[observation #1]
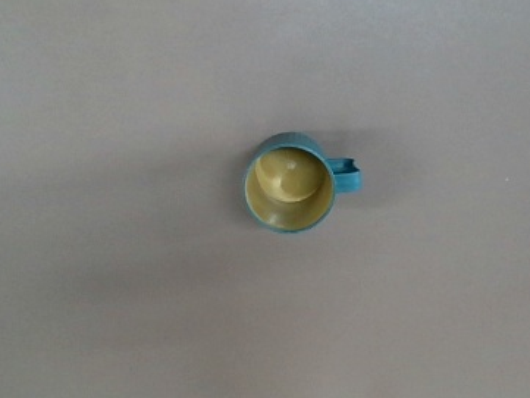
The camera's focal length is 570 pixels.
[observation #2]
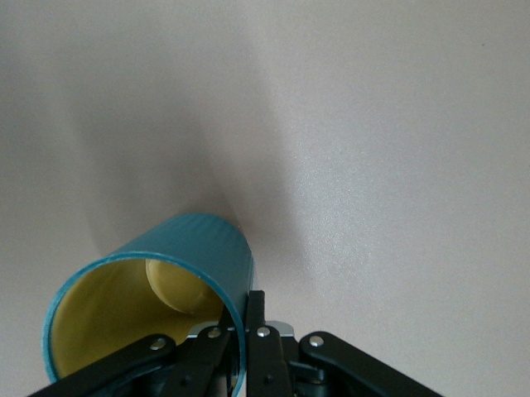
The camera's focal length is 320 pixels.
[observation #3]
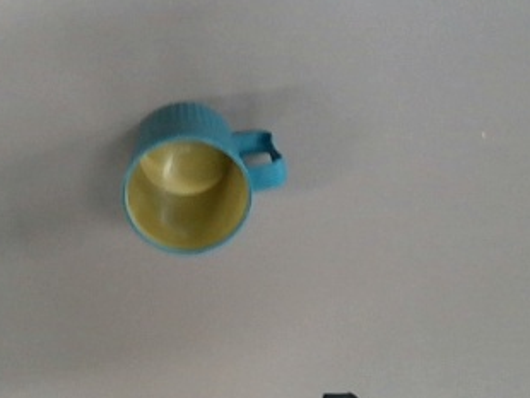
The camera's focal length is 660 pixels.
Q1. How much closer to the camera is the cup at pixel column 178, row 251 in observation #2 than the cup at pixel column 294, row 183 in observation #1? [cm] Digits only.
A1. 46.5

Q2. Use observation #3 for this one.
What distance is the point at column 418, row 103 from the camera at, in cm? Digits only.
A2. 51.2

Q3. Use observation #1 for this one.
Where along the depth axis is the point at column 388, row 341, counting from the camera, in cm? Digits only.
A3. 63.9

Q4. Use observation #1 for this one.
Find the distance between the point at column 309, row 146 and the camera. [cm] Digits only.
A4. 51.3

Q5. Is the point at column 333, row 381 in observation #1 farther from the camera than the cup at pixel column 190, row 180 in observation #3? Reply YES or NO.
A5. YES.

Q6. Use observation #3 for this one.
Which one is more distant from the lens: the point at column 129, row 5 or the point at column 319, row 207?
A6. point at column 319, row 207

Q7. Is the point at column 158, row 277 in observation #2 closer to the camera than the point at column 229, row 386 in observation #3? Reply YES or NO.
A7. YES.

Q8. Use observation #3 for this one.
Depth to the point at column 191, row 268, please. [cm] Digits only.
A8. 54.6

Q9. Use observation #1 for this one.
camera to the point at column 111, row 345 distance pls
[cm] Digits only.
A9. 66.4

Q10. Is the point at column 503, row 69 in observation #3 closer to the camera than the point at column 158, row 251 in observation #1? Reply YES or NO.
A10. YES.

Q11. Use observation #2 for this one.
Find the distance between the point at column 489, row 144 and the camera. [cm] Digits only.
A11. 21.0

